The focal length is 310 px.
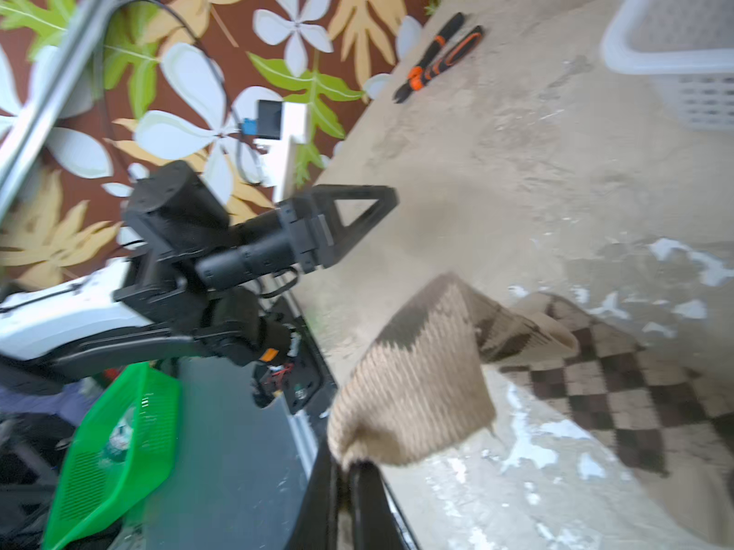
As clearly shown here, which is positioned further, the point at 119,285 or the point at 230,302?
the point at 230,302

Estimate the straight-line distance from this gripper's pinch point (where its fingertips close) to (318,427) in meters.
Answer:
0.338

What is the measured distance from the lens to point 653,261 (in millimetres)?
267

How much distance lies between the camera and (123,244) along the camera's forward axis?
0.559 meters

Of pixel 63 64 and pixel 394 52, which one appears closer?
pixel 63 64

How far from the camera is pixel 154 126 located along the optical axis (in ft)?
1.641

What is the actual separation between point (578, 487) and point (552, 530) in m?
0.035

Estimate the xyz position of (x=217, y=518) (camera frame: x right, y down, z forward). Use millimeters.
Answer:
(-228, 343, 447)

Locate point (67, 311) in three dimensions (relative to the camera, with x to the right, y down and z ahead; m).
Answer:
(-0.311, 0.035, 0.290)

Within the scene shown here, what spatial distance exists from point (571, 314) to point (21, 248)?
2.618 feet

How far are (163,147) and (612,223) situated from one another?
25.47 inches

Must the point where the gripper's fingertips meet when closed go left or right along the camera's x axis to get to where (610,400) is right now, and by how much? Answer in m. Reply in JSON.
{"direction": "right", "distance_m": 0.187}

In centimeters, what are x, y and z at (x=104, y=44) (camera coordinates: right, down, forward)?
(-39.1, -32.0, 42.2)

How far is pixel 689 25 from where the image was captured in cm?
26.7

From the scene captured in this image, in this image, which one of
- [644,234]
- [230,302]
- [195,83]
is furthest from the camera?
[195,83]

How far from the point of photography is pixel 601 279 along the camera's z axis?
282 millimetres

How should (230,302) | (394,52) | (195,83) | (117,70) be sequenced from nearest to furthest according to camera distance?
(230,302) < (117,70) < (195,83) < (394,52)

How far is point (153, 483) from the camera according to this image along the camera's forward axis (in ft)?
1.783

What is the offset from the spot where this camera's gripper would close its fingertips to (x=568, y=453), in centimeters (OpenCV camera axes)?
(16.1, 7.7, 15.7)

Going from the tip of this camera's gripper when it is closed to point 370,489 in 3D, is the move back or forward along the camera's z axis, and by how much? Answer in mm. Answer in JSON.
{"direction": "back", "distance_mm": 25}

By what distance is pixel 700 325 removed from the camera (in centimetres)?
23.8

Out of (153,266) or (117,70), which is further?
(117,70)

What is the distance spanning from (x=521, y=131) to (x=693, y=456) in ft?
1.039

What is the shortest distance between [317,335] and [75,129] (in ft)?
1.611

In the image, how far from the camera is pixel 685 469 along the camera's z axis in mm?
216

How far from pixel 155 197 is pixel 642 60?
362 mm

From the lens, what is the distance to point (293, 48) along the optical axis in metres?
0.561
